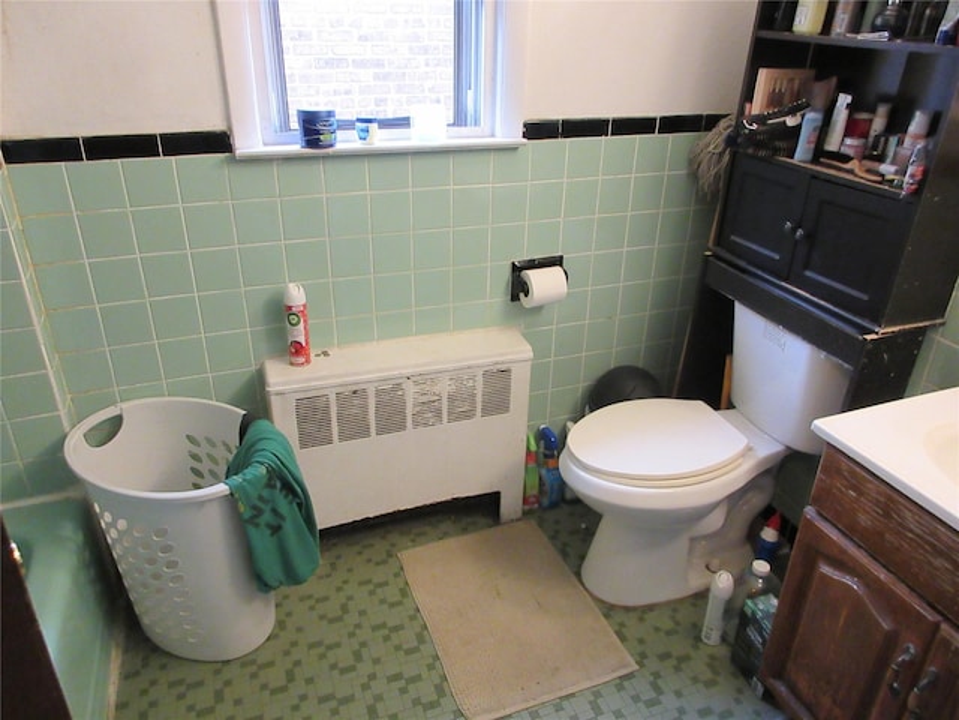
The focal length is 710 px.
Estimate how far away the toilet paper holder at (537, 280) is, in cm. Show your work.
Endpoints: (509, 281), (568, 281)
True span ~ 16.5 cm
Span in pixels = 568 - 509 = 59 px
Distance = focal length * true span / span in pixels = 710 * 16.5 / 59 = 198.6 cm
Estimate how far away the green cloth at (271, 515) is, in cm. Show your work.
Endpoints: (248, 422), (301, 584)
True span ~ 38.1 cm
Span in pixels = sqrt((301 - 248)**2 + (584 - 422)**2) = 170 px
Distance = focal length * true span / span in pixels = 710 * 38.1 / 170 = 159.1 cm
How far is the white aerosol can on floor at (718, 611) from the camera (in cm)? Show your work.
Endpoints: (725, 570), (707, 644)
True span ~ 19.0 cm
Span in pixels = sqrt((725 - 707)**2 + (644 - 570)**2) = 76 px
Distance = focal length * true span / span in pixels = 710 * 19.0 / 76 = 177.5 cm
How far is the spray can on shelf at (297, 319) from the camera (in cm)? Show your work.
Endpoints: (293, 282), (300, 366)
True span ~ 21.1 cm
Span in pixels = sqrt((300 - 293)**2 + (366 - 282)**2) = 84 px
Distance = focal length * true span / span in pixels = 710 * 21.1 / 84 = 178.3 cm
